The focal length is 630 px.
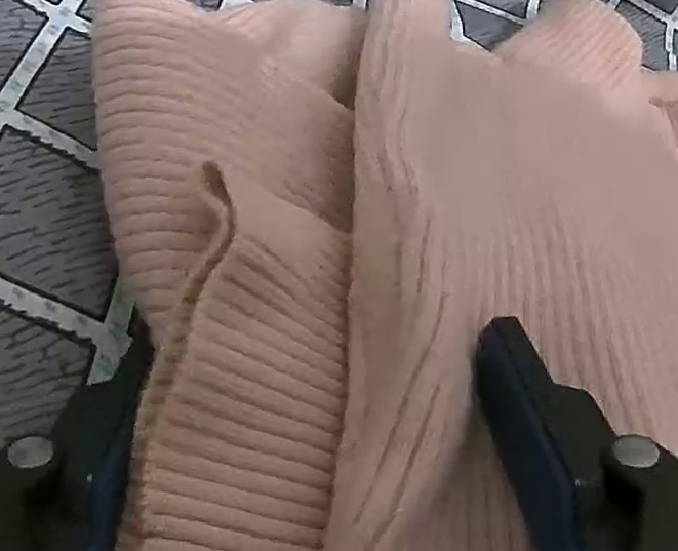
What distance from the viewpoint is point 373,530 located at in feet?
0.296

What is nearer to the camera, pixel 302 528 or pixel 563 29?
pixel 302 528

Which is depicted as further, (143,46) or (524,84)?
(524,84)

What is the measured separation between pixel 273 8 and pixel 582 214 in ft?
0.328

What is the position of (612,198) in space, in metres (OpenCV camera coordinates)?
(0.078, -0.020, 0.166)

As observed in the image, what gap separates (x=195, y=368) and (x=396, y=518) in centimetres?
3.8

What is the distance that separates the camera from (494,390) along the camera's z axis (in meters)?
0.103

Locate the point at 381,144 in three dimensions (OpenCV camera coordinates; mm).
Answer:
(9, -27, 129)

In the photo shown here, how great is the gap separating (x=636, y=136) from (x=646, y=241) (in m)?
0.057

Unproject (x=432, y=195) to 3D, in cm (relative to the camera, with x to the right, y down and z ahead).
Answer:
(1.9, -1.6, 12.7)

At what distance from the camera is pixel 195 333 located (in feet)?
0.322

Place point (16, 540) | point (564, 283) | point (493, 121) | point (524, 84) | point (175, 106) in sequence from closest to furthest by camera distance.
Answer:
point (16, 540) < point (175, 106) < point (564, 283) < point (493, 121) < point (524, 84)

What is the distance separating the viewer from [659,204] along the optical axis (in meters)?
0.176

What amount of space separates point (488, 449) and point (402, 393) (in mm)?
19

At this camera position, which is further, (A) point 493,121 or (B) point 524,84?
(B) point 524,84

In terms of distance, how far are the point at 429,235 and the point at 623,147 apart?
10.8cm

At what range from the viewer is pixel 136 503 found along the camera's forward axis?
8.5 cm

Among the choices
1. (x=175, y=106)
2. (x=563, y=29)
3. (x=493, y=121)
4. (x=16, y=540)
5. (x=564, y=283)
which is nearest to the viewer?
(x=16, y=540)

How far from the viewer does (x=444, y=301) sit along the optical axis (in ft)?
0.372

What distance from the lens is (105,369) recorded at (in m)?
0.111

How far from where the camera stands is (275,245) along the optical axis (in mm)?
109

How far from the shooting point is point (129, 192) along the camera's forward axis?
10.9 cm

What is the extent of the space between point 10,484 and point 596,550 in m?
0.075
